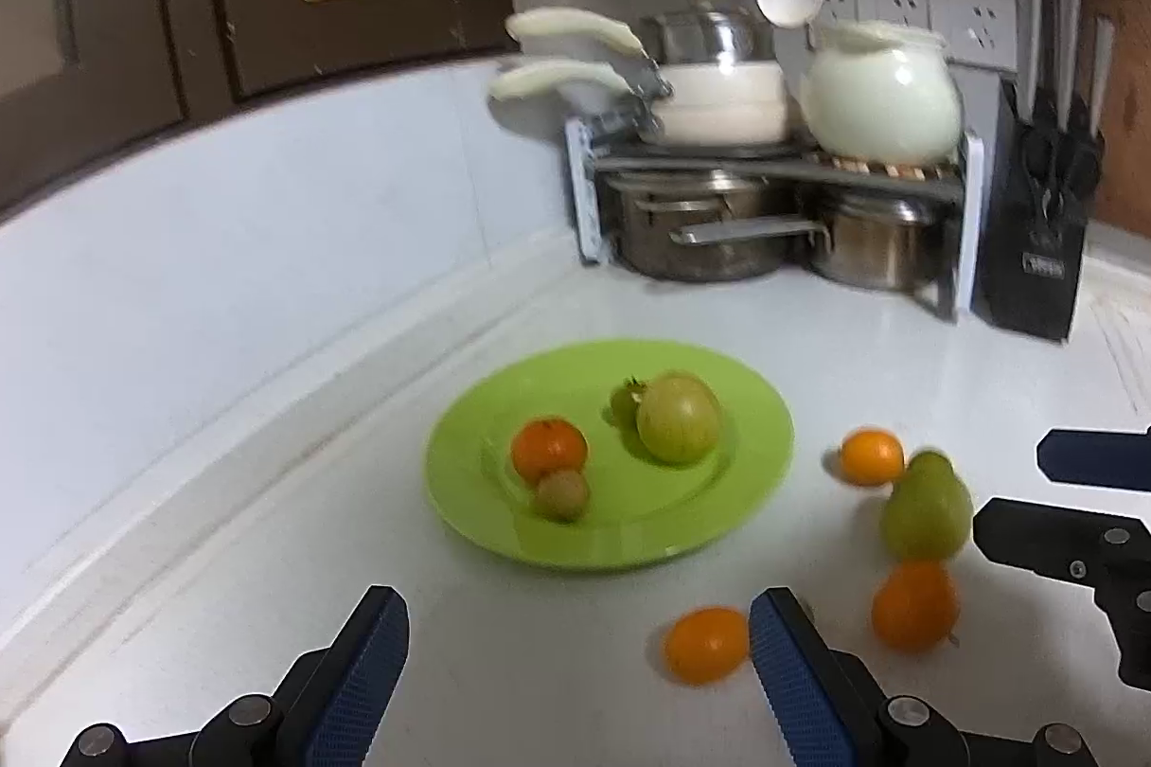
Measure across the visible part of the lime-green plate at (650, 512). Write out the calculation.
Real span ~ 21.5 cm
Edges: (427, 454), (789, 454)
Span in pixels = 789 - 427 = 362 px
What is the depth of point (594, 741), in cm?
21.1
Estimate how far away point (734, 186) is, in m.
0.483
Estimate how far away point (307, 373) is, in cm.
39.9
